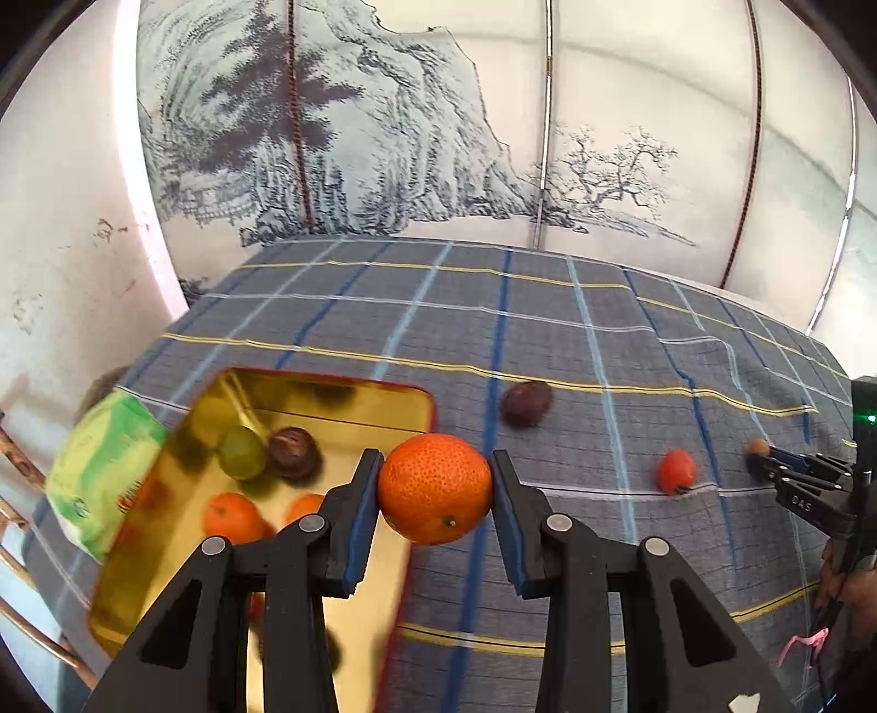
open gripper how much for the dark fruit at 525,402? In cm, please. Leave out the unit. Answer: 3.9
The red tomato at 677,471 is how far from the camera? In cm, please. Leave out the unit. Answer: 18.8
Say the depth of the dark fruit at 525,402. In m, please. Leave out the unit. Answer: 0.243
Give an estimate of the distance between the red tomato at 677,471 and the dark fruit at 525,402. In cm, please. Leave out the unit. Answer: 12.9
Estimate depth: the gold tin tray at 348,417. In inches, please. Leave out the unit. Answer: 9.9
